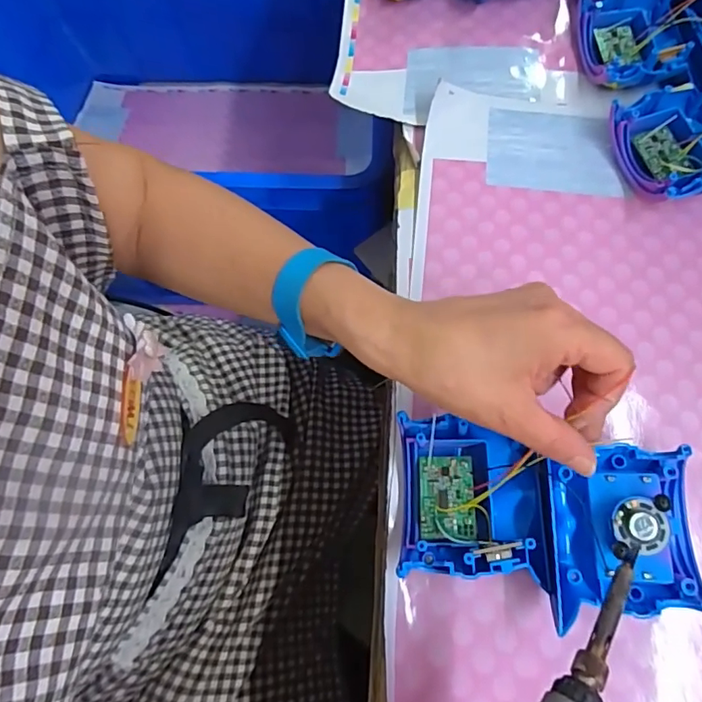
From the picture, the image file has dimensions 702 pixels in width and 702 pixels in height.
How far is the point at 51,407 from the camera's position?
224mm

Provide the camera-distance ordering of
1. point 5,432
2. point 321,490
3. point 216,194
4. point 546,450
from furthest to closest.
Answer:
point 321,490 → point 216,194 → point 546,450 → point 5,432

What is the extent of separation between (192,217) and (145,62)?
0.824 metres

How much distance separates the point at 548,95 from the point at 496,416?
287 millimetres

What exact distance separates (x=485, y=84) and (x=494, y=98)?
1.5 cm

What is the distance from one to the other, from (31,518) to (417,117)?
0.347 metres

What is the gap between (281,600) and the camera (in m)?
0.493

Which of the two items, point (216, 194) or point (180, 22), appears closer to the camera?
point (216, 194)

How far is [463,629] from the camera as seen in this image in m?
0.293

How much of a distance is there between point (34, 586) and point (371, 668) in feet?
0.571

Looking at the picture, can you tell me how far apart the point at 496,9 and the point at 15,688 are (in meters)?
0.520

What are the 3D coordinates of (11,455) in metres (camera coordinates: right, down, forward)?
(-0.127, 0.038, 0.212)

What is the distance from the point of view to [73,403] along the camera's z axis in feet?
0.765

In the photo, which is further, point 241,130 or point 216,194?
point 241,130

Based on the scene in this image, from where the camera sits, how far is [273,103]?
94.0 cm

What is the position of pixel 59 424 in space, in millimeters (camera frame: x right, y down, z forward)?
(-118, 29, 227)

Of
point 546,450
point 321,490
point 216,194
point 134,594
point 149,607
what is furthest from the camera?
point 321,490

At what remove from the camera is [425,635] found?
0.293 metres

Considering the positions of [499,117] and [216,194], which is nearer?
[216,194]

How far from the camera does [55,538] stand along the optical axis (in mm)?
227

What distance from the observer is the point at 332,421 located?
53.8 centimetres

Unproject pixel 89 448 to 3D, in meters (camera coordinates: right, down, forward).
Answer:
(-0.112, 0.041, 0.241)

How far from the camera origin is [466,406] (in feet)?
0.778
